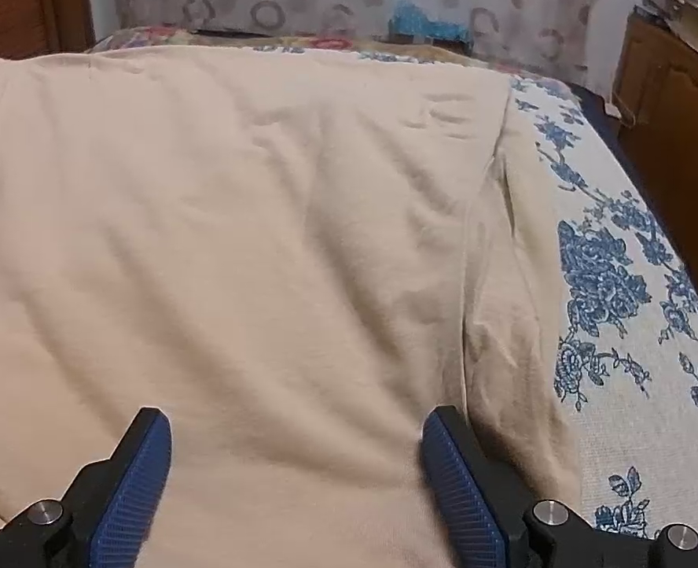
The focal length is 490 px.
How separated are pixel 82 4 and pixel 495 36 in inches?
75.56

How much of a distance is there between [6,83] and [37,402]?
0.37 meters

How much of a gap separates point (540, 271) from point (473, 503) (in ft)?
0.38

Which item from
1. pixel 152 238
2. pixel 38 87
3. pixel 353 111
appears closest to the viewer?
pixel 152 238

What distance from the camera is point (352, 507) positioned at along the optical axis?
10.5 cm

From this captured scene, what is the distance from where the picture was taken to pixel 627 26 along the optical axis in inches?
66.08

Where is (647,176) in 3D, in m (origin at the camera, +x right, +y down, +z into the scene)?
(1.180, -0.418, 1.607)

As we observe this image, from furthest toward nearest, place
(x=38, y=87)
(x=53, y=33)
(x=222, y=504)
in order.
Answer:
(x=53, y=33) > (x=38, y=87) > (x=222, y=504)

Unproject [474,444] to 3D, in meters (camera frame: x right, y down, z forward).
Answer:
(0.028, 0.034, 0.099)

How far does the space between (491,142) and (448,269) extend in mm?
96

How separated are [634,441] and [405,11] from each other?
2.07 m

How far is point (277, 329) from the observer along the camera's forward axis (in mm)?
145

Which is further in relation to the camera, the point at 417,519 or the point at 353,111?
the point at 353,111

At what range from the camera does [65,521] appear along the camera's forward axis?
2.53 inches

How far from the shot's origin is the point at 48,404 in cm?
11.3

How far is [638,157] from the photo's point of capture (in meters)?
1.69

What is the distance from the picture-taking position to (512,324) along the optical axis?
0.12 m

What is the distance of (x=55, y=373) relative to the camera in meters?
0.12

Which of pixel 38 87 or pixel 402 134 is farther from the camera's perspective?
pixel 38 87

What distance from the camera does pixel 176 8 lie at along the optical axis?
1901 millimetres

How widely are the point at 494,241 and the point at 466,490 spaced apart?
0.09 metres

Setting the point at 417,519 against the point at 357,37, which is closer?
the point at 417,519

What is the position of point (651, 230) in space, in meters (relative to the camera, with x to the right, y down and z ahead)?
(0.158, -0.028, 0.216)
